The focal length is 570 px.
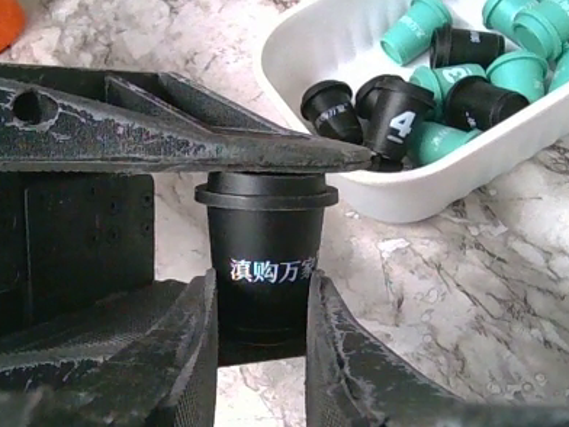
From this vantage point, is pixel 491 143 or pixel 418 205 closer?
pixel 491 143

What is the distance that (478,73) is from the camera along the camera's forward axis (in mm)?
356

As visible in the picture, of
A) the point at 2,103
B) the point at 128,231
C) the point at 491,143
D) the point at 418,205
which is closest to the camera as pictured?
the point at 2,103

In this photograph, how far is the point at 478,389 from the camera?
0.283 meters

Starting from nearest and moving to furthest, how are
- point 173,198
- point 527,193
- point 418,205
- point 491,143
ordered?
point 491,143 < point 418,205 < point 527,193 < point 173,198

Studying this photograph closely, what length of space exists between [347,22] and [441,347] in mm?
226

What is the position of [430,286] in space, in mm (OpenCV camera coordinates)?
(81, 41, 318)

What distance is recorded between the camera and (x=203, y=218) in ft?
1.240

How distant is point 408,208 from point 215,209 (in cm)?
19.6

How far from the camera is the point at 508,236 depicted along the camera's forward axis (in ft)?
1.063

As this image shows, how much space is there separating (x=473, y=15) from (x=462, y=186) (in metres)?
0.165

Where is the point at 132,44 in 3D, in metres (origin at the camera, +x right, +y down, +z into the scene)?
(-0.133, -0.148, 0.499)

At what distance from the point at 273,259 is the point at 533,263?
225 millimetres

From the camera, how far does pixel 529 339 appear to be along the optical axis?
291 mm

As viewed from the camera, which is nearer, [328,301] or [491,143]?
[328,301]

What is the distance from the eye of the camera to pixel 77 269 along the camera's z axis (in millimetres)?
172

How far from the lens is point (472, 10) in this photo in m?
0.418

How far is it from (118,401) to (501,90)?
303mm

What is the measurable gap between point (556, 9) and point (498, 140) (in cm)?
11.0

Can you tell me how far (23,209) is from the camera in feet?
0.506

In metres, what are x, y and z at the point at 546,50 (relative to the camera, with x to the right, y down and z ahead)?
(0.156, -0.097, 0.343)

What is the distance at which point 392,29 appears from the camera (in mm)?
398

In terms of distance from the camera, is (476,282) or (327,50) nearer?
(476,282)
